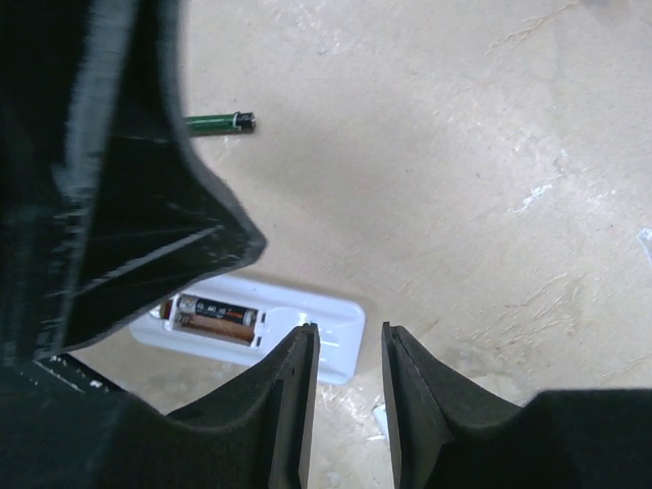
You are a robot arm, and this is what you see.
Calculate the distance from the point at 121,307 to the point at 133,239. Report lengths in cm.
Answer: Approximately 2.2 centimetres.
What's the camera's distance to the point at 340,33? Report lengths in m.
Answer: Looks like 0.266 metres.
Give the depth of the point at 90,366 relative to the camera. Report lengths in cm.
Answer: Depth: 27.9 centimetres.
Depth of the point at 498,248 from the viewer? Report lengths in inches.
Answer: Somewhere near 10.1 inches.
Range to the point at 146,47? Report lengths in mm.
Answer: About 77 millimetres.
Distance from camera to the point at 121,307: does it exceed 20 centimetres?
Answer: No
